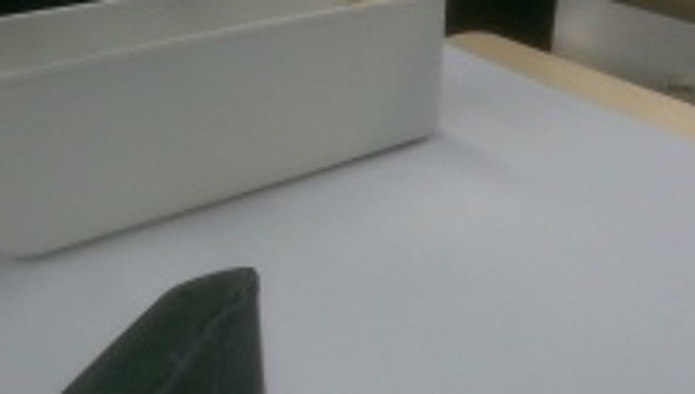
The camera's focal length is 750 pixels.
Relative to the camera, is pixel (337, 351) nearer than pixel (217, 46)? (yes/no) Yes
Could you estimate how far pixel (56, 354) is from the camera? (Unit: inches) 12.6 in
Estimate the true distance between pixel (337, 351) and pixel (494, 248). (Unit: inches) 4.1 in
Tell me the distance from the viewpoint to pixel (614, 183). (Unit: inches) 16.2 in
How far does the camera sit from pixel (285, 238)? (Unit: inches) 15.2 in
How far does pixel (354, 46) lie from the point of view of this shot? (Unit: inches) 16.3 in
